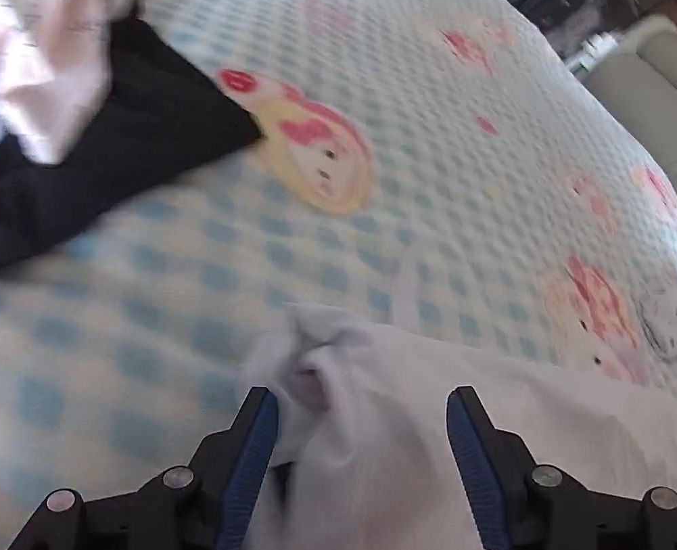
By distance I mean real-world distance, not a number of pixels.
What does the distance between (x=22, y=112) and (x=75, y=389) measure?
0.367 feet

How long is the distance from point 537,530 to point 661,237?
79.9 cm

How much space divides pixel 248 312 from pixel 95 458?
0.088 metres

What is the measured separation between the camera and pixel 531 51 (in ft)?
2.953

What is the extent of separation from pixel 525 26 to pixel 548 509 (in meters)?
1.252

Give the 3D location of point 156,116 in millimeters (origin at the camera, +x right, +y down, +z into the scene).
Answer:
(-99, -86, 198)

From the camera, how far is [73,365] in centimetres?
11.1

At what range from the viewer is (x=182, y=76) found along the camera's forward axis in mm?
235

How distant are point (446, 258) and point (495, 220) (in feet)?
0.377

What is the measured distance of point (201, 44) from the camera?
283mm

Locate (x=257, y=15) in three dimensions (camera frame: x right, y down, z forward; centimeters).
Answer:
(-8.6, -26.7, 36.5)

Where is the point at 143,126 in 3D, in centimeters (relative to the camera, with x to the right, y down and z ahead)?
(-10.0, -7.6, 18.7)

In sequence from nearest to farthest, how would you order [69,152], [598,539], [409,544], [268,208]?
[598,539] → [409,544] → [69,152] → [268,208]

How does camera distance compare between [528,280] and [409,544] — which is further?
[528,280]

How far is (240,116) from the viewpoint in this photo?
237 millimetres

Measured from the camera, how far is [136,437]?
0.360ft

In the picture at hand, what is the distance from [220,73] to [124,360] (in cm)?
22.7

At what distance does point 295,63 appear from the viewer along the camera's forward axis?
0.336m

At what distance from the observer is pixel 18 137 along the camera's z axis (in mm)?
128

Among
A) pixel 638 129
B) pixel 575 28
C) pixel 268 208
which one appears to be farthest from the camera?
pixel 575 28

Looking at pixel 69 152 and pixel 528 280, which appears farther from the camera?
pixel 528 280

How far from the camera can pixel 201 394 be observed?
13.7 centimetres

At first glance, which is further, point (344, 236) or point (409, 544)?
point (344, 236)
